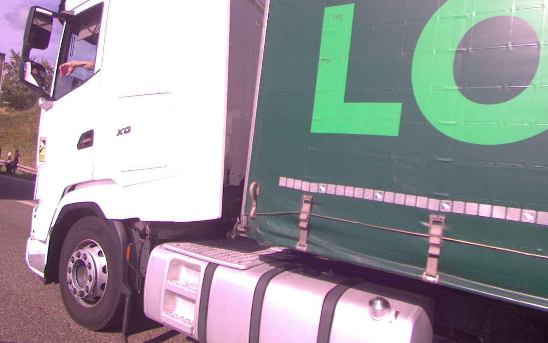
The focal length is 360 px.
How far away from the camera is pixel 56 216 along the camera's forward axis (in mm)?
3632

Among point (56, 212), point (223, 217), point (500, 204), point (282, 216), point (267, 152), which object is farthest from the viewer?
point (56, 212)

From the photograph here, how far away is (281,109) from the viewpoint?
2179 millimetres

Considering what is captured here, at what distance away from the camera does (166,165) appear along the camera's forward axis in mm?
2763

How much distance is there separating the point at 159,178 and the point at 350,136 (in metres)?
1.55

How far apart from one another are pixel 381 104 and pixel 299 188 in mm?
615

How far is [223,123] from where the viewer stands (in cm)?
247

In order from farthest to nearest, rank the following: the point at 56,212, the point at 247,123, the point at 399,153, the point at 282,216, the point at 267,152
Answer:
the point at 56,212 > the point at 247,123 > the point at 267,152 > the point at 282,216 > the point at 399,153

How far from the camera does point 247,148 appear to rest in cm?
318

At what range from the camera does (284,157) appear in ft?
6.95

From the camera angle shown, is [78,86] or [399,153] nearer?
[399,153]

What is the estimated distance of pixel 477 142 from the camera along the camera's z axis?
156cm

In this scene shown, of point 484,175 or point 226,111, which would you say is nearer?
point 484,175

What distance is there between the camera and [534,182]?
146cm

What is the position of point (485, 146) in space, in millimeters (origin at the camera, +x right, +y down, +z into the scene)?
(911, -106, 1513)

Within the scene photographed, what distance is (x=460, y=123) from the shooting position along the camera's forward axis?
1651 mm

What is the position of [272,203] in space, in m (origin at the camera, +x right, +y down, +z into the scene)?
(-0.01, 0.18, 2.15)

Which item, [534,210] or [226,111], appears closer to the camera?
[534,210]

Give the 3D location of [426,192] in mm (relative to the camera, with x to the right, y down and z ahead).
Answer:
(734, 95, 1690)

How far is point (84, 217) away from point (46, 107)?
1151 mm

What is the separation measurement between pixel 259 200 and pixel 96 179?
1812 mm

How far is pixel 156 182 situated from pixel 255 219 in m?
0.99

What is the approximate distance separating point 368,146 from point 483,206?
2.02ft
